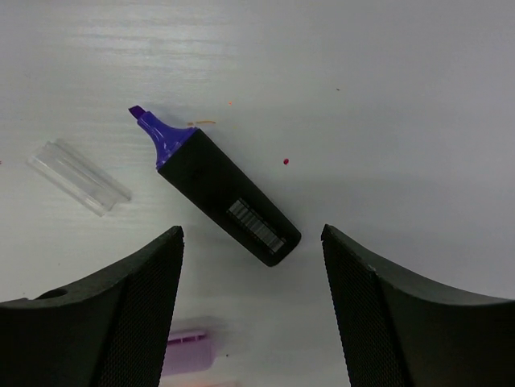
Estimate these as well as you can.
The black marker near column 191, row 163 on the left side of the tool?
Yes
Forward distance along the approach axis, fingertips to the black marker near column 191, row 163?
About 0.019 meters
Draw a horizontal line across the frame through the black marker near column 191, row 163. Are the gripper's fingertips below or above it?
Below
